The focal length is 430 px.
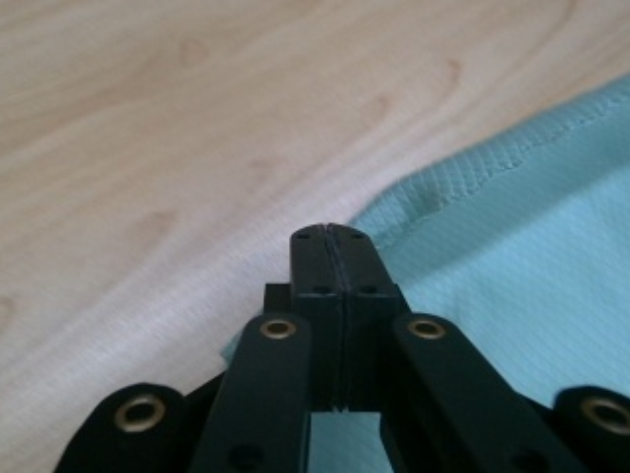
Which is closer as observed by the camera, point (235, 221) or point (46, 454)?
point (46, 454)

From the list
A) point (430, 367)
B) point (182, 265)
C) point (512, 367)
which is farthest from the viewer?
point (182, 265)

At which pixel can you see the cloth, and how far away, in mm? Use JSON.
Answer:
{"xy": [573, 257], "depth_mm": 113}

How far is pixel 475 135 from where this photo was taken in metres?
0.15

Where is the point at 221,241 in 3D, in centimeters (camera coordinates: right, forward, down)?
(-2.8, 12.5, 0.1)

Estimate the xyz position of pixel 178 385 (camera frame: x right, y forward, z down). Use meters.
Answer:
(-0.035, 0.107, 0.038)

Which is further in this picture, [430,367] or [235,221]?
[235,221]

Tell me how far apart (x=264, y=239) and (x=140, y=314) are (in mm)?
41

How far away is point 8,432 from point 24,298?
0.114 feet

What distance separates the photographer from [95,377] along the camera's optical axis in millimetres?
107

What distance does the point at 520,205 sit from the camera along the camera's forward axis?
0.12 metres

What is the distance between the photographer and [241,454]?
4.8cm

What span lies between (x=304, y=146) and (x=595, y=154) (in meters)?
0.09

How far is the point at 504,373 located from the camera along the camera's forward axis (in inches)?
3.82

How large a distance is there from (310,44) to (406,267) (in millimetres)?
100

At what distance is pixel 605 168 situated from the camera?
0.432ft

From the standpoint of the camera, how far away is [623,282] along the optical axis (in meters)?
0.13

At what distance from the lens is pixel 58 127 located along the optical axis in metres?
0.14
